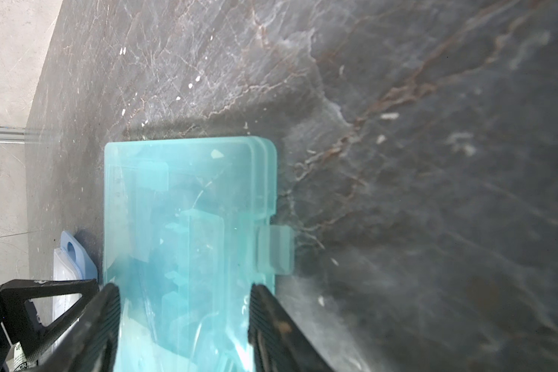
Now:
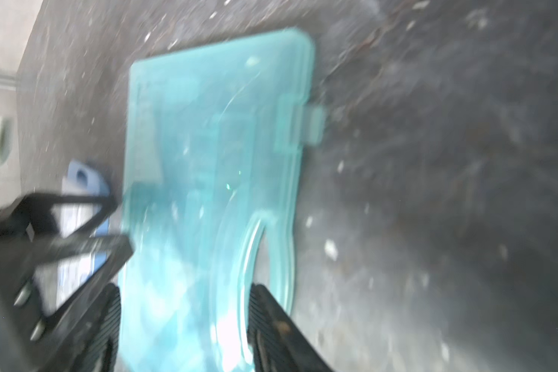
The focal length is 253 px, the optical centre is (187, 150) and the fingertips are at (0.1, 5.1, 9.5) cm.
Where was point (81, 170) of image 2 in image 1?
[70, 242]
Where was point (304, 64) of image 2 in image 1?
[265, 174]
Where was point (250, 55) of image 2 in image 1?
[214, 148]
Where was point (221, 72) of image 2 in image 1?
[188, 162]
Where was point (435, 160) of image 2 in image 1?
[438, 323]
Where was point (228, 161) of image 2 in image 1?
[202, 264]
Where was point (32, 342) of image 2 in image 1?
out of view
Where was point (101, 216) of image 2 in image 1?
[81, 306]
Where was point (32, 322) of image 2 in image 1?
out of view
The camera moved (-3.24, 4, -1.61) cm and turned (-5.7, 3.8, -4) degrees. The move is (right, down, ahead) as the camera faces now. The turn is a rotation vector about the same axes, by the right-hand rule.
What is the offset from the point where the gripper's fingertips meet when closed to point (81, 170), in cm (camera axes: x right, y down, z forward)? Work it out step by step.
In image 1: (70, 242)
Lens distortion: small, but non-square pixels can throw off triangulation
Depth ≈ 32.3 cm
Right of the camera ≈ -13.6 cm
Down from the camera ≈ 2.3 cm
From the fingertips = (right, down, depth) − fingertips = (-13.6, 2.3, 32.3) − (0.1, 5.1, 9.5) = (-13.7, -2.8, 22.8) cm
Is that point where the fingertips would close? no
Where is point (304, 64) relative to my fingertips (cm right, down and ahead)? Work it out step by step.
In image 1: (265, 174)
Lens distortion: small, but non-square pixels can throw off triangulation
Depth ≈ 13.4 cm
Right of the camera ≈ 6.2 cm
Down from the camera ≈ -4.2 cm
From the fingertips = (right, down, depth) − fingertips = (6.2, -4.2, 13.4) − (0.1, 5.1, 9.5) = (6.1, -9.3, 3.9) cm
Is that point where the fingertips would close? no
